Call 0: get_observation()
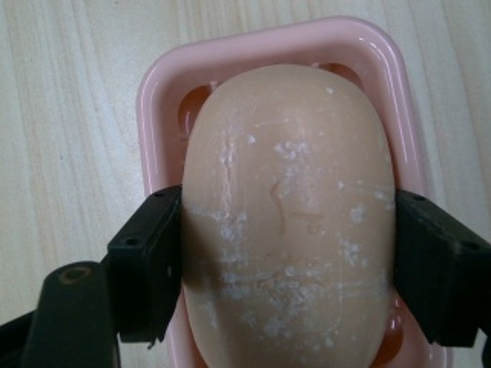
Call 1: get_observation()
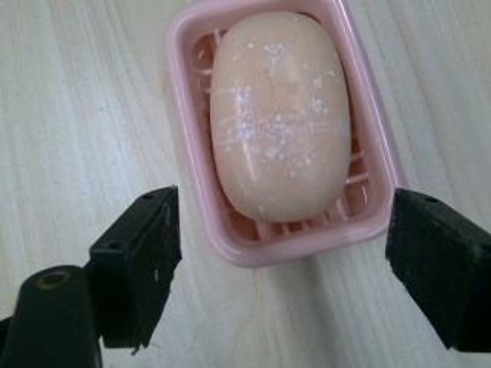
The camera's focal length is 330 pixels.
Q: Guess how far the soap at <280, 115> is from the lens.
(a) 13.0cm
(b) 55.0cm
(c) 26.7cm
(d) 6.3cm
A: (a)
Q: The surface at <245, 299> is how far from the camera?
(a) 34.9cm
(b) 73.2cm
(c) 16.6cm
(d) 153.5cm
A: (c)
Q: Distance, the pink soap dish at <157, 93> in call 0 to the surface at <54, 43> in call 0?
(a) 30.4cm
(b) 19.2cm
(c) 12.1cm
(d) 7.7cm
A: (d)
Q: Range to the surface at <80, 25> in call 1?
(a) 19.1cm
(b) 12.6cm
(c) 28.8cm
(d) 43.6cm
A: (a)
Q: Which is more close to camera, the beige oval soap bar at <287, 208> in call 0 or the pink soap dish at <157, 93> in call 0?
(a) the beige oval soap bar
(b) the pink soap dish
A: (a)
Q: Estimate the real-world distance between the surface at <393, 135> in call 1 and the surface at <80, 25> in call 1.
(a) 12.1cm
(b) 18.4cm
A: (b)
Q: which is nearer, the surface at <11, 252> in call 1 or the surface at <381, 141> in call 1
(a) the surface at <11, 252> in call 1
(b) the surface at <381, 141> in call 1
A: (b)
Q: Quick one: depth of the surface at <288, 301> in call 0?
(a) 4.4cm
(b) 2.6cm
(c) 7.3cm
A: (c)
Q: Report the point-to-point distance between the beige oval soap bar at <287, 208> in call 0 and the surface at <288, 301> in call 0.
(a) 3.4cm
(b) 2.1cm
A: (b)
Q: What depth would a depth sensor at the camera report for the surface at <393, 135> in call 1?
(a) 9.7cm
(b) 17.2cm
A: (b)
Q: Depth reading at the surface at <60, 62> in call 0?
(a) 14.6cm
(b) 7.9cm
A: (a)
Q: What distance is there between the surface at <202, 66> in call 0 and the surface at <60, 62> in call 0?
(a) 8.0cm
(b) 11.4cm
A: (a)
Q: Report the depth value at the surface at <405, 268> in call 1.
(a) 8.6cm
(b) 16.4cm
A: (a)
